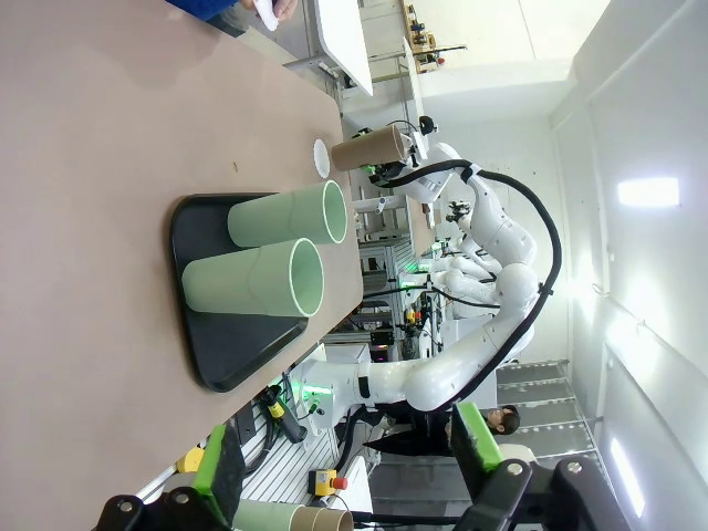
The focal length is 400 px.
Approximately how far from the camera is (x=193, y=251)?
48.8cm

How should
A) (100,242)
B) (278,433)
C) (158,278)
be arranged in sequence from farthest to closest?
(278,433) > (158,278) > (100,242)

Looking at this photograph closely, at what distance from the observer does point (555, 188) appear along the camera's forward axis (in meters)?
4.50

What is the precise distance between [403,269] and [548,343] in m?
3.07

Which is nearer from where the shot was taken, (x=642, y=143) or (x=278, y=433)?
(x=278, y=433)

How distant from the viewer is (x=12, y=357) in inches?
9.45

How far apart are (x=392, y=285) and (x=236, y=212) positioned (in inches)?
85.01

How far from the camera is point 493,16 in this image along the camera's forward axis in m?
3.79

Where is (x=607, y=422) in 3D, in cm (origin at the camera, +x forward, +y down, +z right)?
(347.4, 158.9, 281.3)

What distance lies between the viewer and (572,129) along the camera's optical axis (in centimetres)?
409.8

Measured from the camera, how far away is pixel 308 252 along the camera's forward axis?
1.528 ft

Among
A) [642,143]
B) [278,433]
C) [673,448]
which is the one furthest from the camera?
[642,143]

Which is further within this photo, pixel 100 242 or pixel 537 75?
pixel 537 75

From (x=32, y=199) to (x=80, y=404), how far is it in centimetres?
19.0

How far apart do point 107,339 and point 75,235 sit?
0.11 metres

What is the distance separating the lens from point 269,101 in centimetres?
74.3

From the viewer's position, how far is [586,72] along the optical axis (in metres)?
3.52

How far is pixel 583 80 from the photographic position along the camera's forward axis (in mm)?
3637

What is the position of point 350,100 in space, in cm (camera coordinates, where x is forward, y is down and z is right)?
(421.6, -194.9, 4.4)

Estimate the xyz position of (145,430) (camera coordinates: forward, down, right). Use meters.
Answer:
(0.379, 0.171, -0.219)

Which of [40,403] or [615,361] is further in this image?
[615,361]

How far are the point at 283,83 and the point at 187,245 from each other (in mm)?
523

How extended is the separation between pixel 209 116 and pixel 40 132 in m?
0.30
